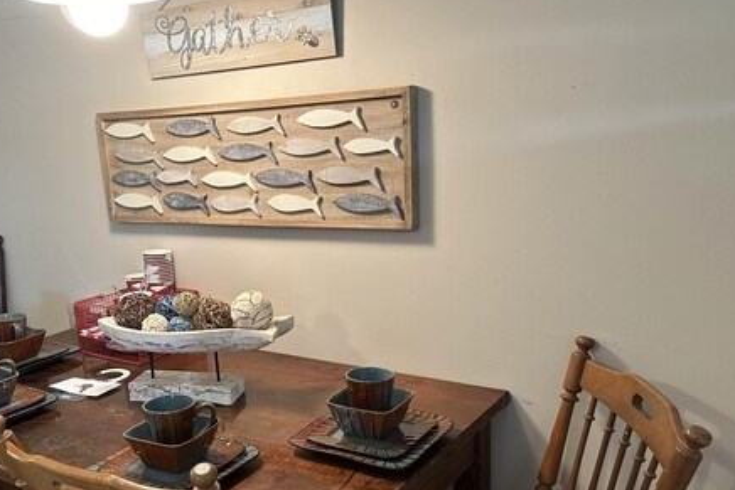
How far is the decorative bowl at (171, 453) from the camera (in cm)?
134.1
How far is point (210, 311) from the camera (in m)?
1.680
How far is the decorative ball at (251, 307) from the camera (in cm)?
168.1
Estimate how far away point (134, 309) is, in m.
1.781
